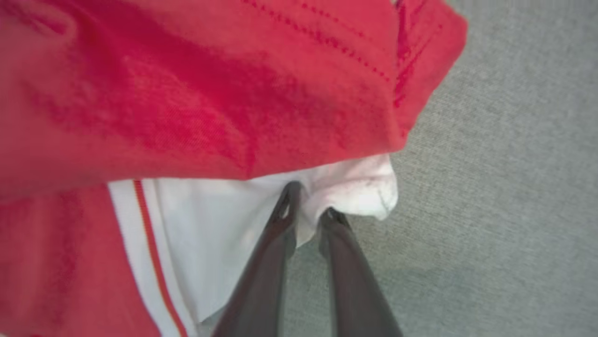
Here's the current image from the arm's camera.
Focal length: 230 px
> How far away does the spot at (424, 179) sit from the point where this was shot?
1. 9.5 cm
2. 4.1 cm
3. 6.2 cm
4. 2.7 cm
1
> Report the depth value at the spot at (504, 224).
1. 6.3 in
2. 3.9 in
2
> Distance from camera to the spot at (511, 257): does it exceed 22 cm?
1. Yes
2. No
2
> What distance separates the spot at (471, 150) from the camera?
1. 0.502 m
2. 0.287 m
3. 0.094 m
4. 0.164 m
3
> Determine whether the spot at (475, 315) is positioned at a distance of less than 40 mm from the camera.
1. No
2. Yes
1
